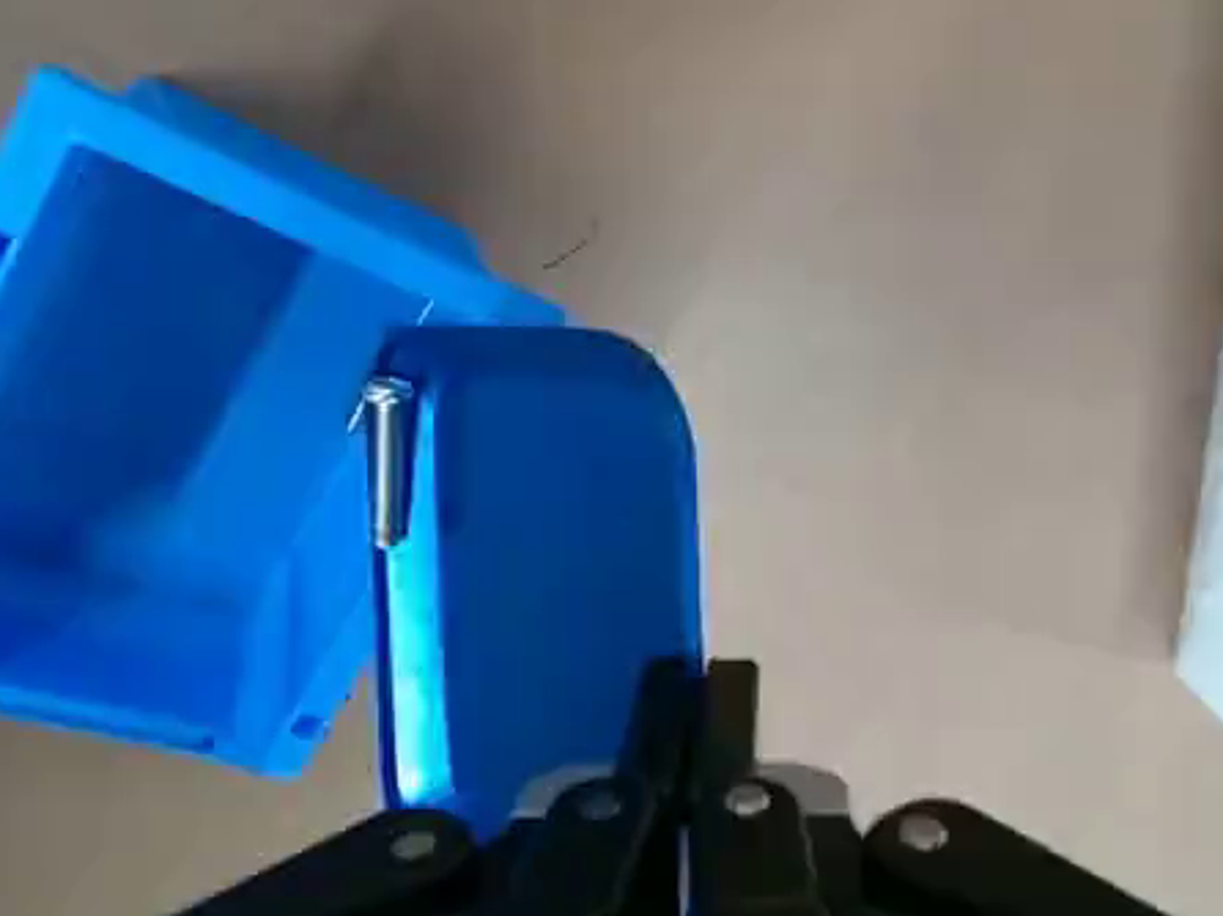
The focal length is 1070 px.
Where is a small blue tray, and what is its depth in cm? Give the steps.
Pixel: (527, 547)
Edge pixels: (374, 581), (697, 581)
Size in pixels = 697 - 374 = 323 px
Real size ≈ 4.6 cm
Distance from the camera = focal length * real size / size in pixels = 1070 * 4.6 / 323 = 15.2 cm
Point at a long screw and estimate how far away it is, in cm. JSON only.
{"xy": [385, 462], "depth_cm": 14.7}
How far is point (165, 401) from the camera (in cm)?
29.5
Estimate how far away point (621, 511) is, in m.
0.153
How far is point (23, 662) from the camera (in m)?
0.276
